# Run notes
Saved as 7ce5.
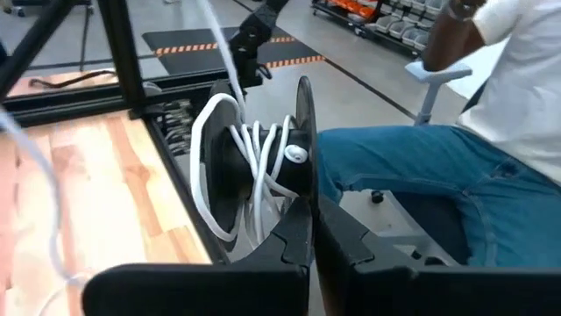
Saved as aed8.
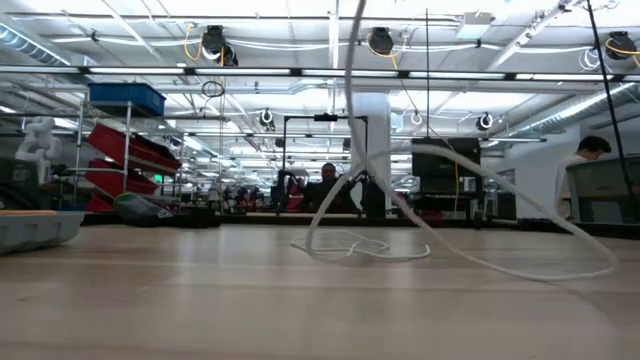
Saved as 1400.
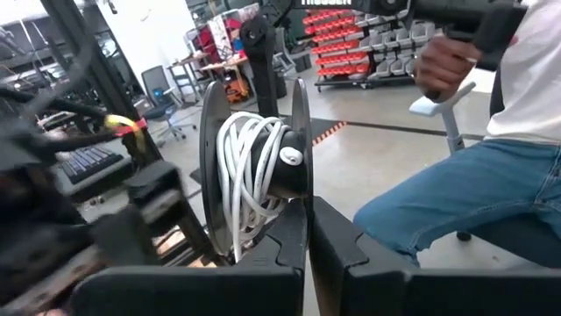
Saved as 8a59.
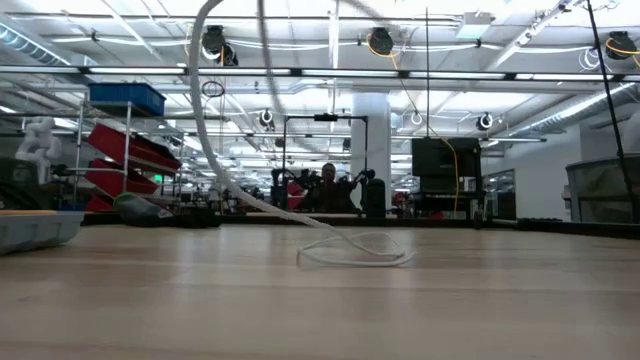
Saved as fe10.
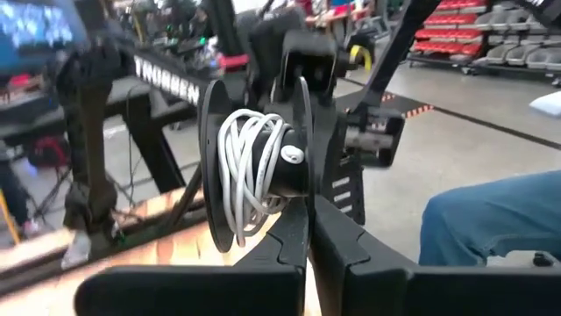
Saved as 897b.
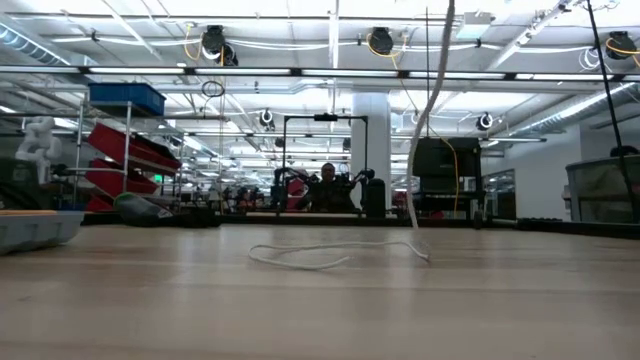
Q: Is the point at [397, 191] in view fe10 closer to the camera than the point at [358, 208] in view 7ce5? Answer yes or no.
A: No
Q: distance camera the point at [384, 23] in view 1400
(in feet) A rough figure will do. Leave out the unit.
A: 10
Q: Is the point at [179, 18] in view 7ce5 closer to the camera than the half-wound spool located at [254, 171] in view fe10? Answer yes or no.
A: No
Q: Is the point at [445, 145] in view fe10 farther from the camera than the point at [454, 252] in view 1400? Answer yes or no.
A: Yes
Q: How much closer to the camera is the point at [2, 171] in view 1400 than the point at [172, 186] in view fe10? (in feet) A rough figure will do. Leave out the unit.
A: 3
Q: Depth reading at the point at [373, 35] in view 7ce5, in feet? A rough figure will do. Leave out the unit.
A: 10
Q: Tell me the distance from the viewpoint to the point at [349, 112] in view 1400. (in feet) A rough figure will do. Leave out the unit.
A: 10
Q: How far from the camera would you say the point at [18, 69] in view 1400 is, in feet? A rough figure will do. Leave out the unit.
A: 11
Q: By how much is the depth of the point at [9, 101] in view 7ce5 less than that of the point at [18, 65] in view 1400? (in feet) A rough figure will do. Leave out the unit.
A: 10
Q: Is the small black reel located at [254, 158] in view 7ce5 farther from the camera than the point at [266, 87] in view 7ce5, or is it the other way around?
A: point at [266, 87] in view 7ce5
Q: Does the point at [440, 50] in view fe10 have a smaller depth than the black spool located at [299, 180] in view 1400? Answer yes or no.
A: No
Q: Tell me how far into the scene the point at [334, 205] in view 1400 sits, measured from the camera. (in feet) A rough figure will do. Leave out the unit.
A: 6
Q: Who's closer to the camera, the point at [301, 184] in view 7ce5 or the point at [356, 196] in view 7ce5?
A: point at [301, 184] in view 7ce5
